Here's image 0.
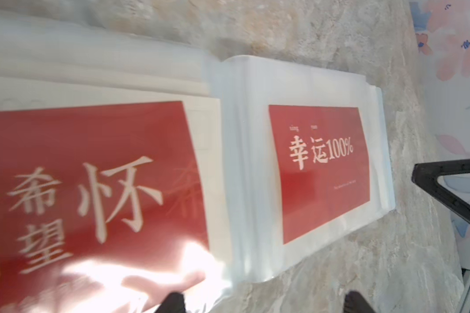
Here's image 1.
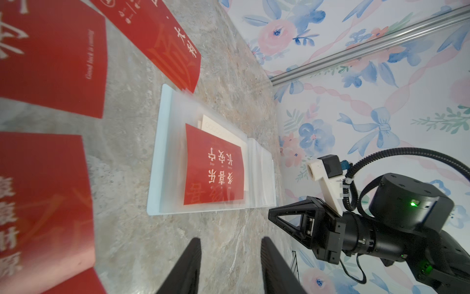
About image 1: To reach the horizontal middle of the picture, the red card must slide right.
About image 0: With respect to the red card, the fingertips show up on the left side of the frame.
